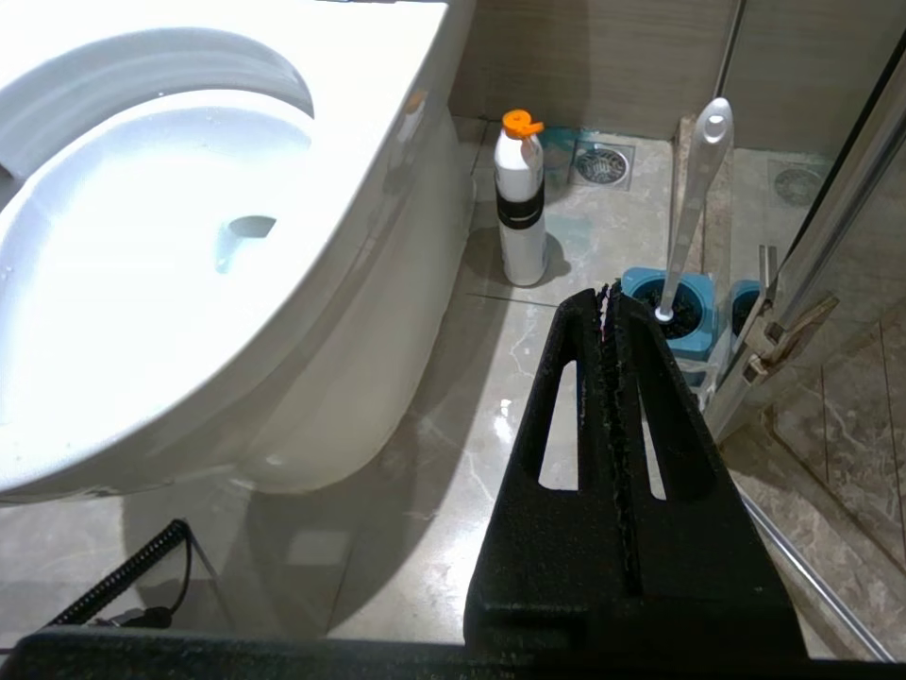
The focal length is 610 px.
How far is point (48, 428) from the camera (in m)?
0.337
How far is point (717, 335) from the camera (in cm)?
63.3
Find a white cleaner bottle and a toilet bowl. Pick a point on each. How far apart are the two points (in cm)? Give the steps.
White cleaner bottle: at (519, 149), depth ~ 66.6 cm
Toilet bowl: at (204, 185), depth ~ 62.2 cm
Difference in the image plane ~ 32.8 cm
Depth difference = 66.6 - 62.2 = 4.4 cm
Total distance = sqrt(difference in the image plane**2 + depth difference**2) = sqrt(32.8**2 + 4.4**2) = 33.1 cm
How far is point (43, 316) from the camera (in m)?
0.503
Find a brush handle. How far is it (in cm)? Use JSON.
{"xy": [715, 121], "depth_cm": 40.5}
